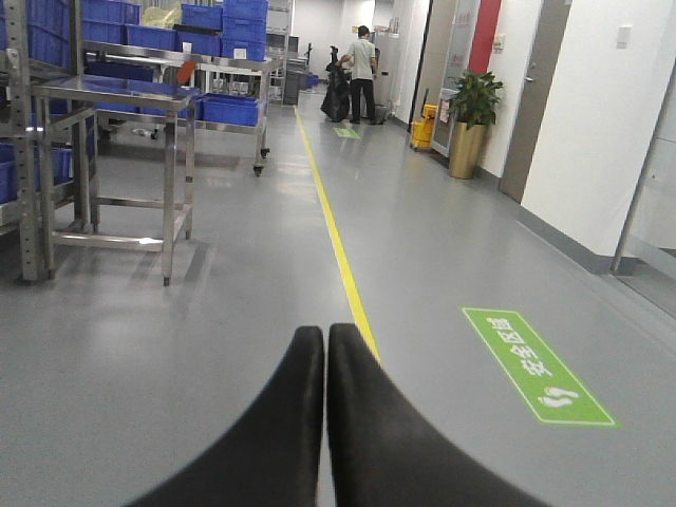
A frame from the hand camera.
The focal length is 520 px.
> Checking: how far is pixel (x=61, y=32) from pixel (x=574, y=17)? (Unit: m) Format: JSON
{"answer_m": 3.0}
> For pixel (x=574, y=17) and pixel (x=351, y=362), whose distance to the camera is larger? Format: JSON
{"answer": "pixel (x=574, y=17)"}
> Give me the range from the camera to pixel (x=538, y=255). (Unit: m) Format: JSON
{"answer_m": 3.2}
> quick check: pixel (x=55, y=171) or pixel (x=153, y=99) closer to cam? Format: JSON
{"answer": "pixel (x=153, y=99)"}
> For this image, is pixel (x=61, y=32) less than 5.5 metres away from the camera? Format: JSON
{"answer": true}
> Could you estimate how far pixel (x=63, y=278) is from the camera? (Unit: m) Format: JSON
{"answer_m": 2.2}
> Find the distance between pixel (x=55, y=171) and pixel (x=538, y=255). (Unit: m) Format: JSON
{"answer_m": 2.7}
